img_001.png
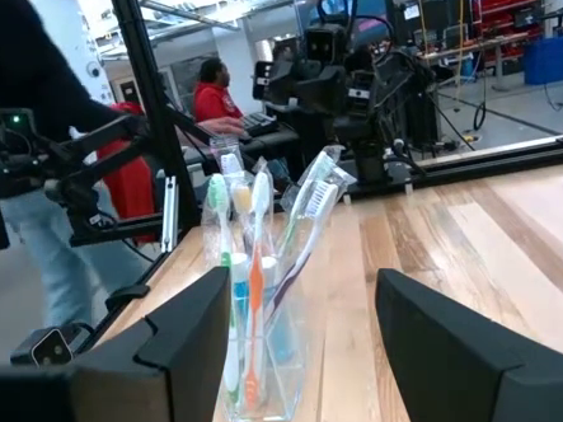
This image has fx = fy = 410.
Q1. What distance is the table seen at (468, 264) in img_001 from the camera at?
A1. 18.5 in

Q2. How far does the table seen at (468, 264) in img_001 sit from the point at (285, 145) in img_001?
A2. 31.8 in

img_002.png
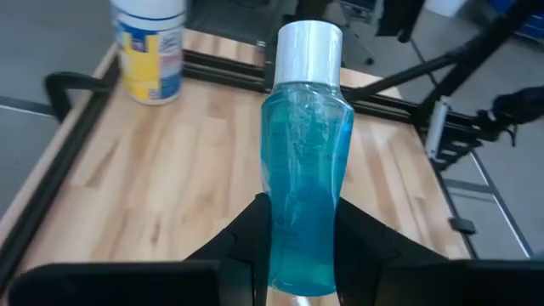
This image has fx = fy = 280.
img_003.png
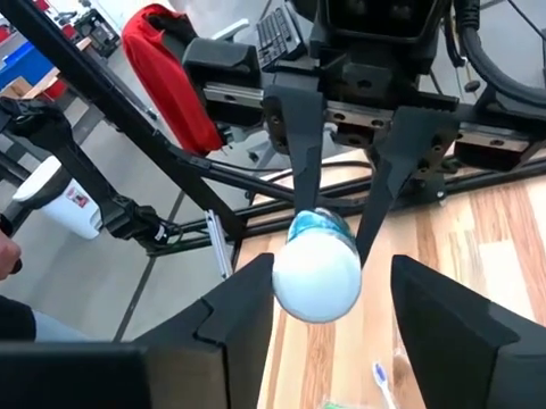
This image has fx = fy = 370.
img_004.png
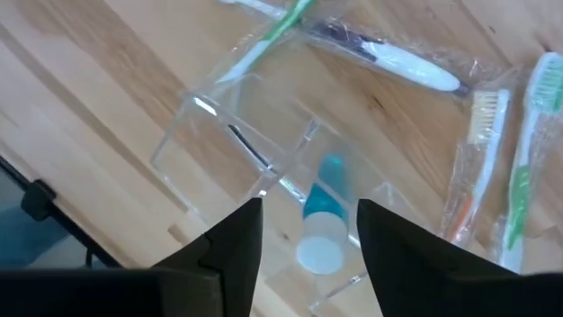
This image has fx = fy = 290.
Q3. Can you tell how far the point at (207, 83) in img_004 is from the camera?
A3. 8.6 in

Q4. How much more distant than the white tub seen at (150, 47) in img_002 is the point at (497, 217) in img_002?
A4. 55.8 in

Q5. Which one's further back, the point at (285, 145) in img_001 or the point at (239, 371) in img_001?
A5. the point at (285, 145) in img_001

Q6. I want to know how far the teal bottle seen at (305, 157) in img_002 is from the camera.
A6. 3.7 in

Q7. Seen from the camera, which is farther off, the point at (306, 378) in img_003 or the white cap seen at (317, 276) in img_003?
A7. the point at (306, 378) in img_003

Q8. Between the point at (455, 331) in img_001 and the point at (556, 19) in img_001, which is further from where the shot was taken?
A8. the point at (556, 19) in img_001

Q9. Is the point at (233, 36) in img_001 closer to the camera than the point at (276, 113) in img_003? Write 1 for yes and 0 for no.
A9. 0

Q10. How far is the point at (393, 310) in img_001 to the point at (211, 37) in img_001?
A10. 228.8 in

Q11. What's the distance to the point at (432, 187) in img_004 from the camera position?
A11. 7.9 in

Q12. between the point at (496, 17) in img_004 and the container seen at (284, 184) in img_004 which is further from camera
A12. the container seen at (284, 184) in img_004

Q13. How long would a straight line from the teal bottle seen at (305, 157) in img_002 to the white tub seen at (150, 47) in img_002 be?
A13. 17.1 in

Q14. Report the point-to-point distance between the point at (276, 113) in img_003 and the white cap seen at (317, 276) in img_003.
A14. 4.4 in

